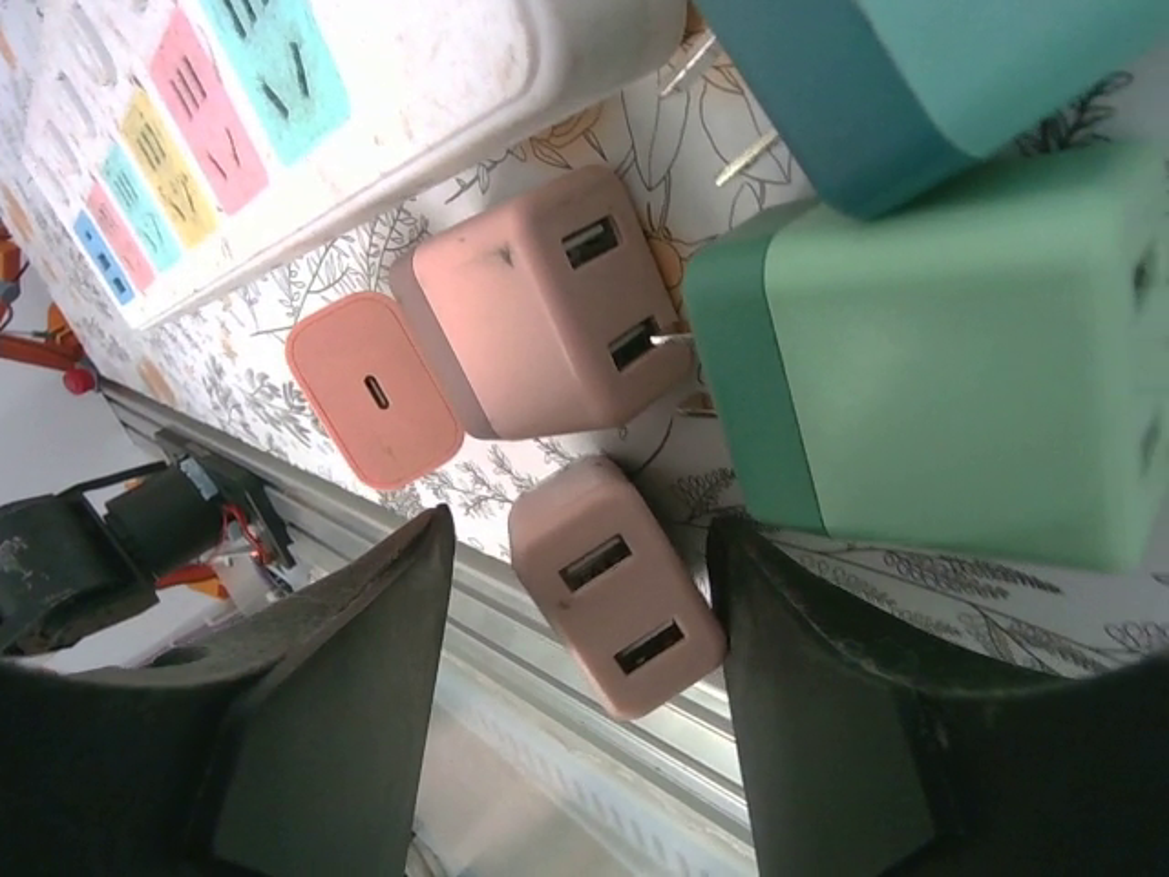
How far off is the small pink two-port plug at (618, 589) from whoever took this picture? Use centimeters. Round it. 13 cm
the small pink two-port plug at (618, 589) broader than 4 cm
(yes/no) no
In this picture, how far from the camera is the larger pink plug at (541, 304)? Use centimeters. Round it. 11 cm
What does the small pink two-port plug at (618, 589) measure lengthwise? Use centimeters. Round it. 5 cm
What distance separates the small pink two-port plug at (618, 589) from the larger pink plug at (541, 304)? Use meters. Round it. 0.05 m
